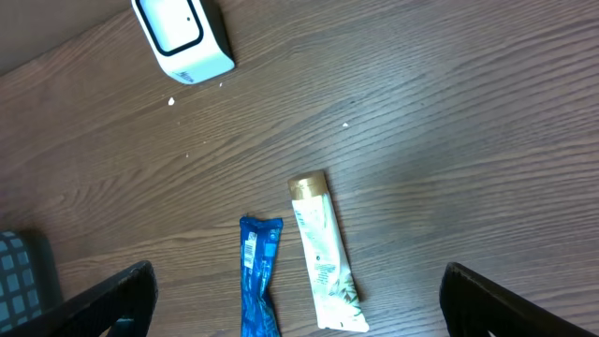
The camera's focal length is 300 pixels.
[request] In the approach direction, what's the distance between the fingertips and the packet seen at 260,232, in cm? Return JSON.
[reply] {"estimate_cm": 28.3}
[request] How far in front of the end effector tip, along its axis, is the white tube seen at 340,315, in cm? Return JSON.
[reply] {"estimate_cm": 20.0}
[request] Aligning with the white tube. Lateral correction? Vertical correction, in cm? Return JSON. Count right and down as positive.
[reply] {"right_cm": 5.4, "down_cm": 25.9}
